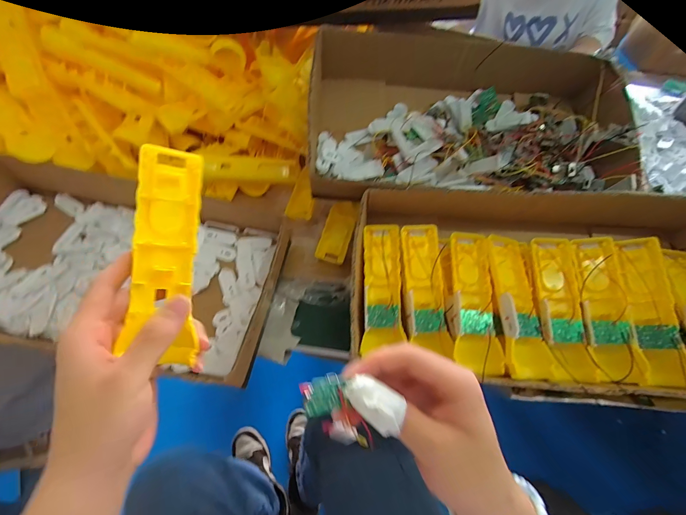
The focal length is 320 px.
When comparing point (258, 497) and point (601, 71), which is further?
point (258, 497)

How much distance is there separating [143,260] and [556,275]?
421 mm

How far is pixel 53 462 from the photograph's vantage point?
19.0cm

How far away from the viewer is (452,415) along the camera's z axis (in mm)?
200

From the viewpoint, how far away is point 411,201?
1.352 feet

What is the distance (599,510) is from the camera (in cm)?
110.7

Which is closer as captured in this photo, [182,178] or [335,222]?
[182,178]

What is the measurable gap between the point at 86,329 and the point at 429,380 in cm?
21.8

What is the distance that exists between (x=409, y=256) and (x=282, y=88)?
345 millimetres

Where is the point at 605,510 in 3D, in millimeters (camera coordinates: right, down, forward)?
(886, 852, 1090)

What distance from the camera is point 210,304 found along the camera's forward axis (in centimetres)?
41.4

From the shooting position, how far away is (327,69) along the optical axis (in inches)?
19.36

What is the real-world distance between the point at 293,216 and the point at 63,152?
0.33 meters

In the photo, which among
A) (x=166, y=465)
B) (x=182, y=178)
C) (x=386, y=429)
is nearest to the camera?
(x=386, y=429)

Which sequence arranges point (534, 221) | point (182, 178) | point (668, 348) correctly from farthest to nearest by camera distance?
point (534, 221)
point (668, 348)
point (182, 178)

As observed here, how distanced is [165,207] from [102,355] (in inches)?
4.31

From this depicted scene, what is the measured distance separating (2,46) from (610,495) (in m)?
1.82

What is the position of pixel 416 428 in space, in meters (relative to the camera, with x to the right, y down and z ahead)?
(0.044, 0.102, 0.193)

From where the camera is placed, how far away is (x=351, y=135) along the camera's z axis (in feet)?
1.55

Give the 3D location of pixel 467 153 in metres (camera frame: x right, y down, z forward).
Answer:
(0.169, -0.141, 0.440)

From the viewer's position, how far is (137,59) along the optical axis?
48.6 cm

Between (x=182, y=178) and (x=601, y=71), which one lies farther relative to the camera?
(x=601, y=71)

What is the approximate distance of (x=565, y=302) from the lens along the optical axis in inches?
14.25
